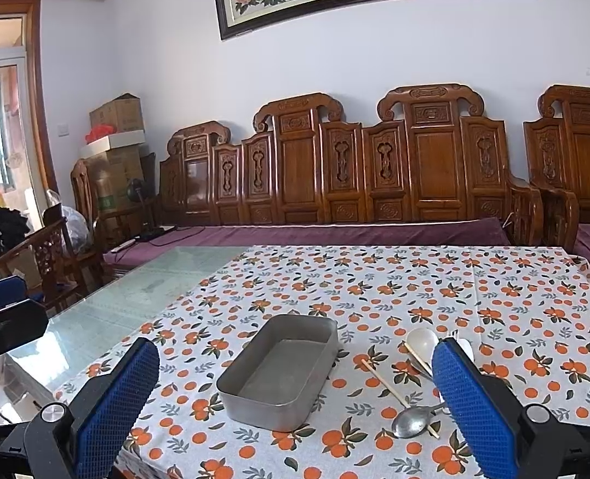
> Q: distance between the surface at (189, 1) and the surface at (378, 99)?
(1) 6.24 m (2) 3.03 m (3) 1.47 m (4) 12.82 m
(3)
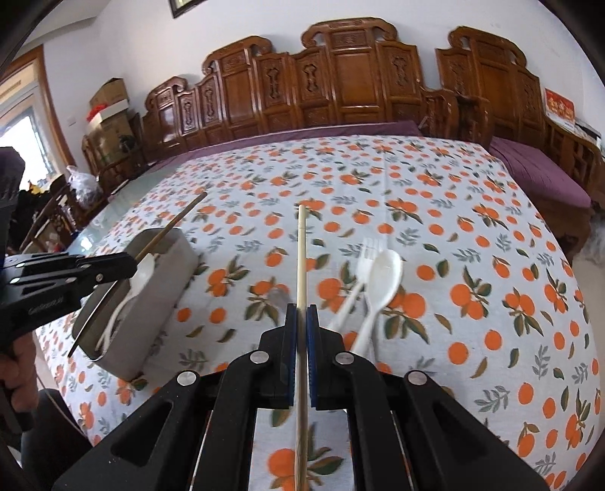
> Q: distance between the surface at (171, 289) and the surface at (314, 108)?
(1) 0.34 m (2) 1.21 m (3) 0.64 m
(2)
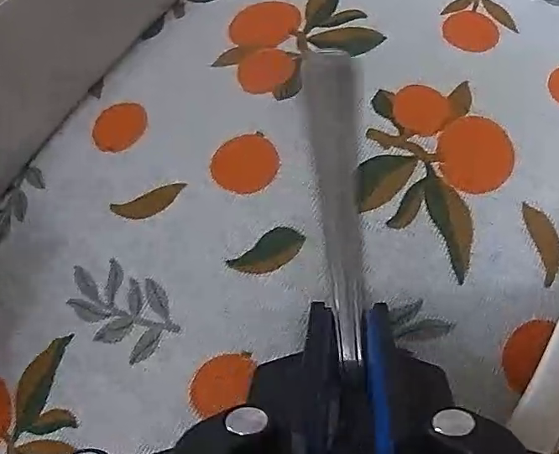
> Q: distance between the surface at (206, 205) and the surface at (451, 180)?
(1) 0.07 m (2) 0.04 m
(1)
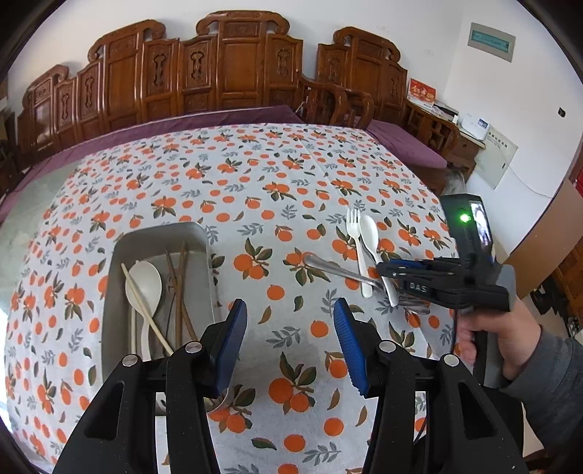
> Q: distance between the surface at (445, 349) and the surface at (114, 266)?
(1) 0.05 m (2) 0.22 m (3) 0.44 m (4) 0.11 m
(3)
